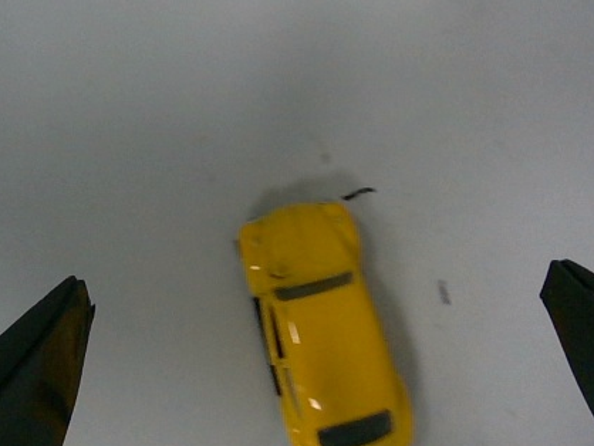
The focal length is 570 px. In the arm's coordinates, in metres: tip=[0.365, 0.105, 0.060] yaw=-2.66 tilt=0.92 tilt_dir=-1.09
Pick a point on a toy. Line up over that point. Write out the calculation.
Toy: at (321, 340)
Going straight down, the gripper lands at: (266, 336)
Gap right in the picture ≈ 0.018 m
Gap up in the picture ≈ -0.002 m
Picture right, in the arm's axes = (cos(yaw), sin(yaw)) = (cos(-2.66), sin(-2.66)) = (-0.886, -0.463)
Picture up, in the arm's axes = (-sin(yaw), cos(yaw)) = (0.463, -0.886)
Move = gap right × picture right + gap up × picture up = 0.018 × (-0.886, -0.463) + (-0.002) × (0.463, -0.886) = (-0.017, -0.007) m
Target = tip + move = (0.365, 0.105) + (-0.017, -0.007) = (0.348, 0.098) m
Length of the move = √((-0.017)² + (-0.007)²) = 0.018 m
Lined up already (within 0.02 m)? 0.018 < 0.02, so yes
